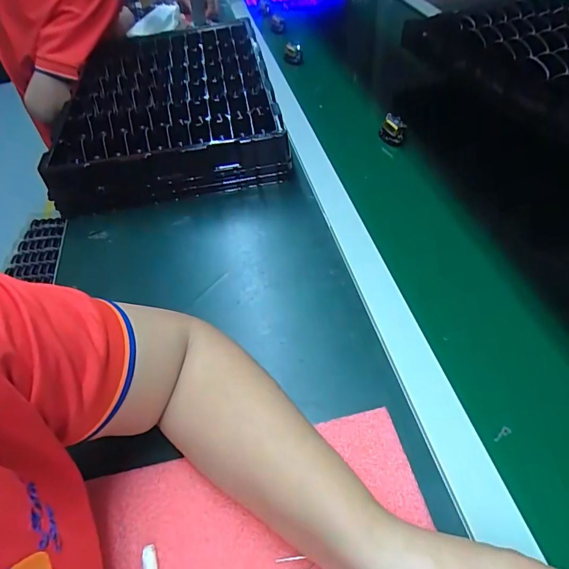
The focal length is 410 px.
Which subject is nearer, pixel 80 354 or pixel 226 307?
pixel 80 354

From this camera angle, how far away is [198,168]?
55.8cm

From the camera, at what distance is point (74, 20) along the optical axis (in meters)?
0.786

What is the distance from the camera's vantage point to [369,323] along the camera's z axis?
1.372 feet

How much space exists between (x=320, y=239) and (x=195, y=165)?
20.2cm

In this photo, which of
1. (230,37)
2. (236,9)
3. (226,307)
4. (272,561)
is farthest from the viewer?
(236,9)

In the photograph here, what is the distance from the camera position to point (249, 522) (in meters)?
0.301

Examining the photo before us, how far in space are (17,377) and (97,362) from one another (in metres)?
0.056

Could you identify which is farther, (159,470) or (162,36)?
(162,36)

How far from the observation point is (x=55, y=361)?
229mm

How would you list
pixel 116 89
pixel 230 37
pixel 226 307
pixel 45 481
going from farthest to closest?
pixel 230 37, pixel 116 89, pixel 226 307, pixel 45 481

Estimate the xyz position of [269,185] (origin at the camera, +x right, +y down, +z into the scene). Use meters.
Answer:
(-0.021, -0.142, 0.588)

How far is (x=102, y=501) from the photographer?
12.63 inches

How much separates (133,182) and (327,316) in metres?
0.323

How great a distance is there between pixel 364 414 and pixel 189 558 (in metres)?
0.169

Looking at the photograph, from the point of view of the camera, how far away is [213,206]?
0.574 meters

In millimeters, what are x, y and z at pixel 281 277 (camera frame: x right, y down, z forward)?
(-4, -8, 470)

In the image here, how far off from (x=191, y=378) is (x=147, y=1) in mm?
1089

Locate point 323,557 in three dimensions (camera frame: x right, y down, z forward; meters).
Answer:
(0.023, 0.161, 0.241)

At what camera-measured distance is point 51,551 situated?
20.4cm

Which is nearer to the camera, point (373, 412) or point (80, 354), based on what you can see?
point (80, 354)

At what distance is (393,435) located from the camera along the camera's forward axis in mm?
335

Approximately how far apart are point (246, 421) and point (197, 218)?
34.5 cm
